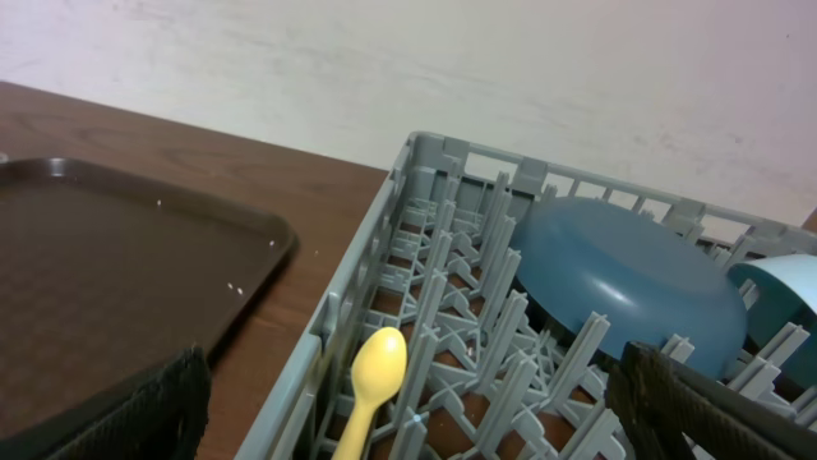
[INFO] sideways alignment to the light blue cup (mm; count right as positive): +305
[INFO] side shift to align with the plate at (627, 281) (mm; use signs: + is right): +156
[INFO] the light blue cup distance to camera (mm): 335
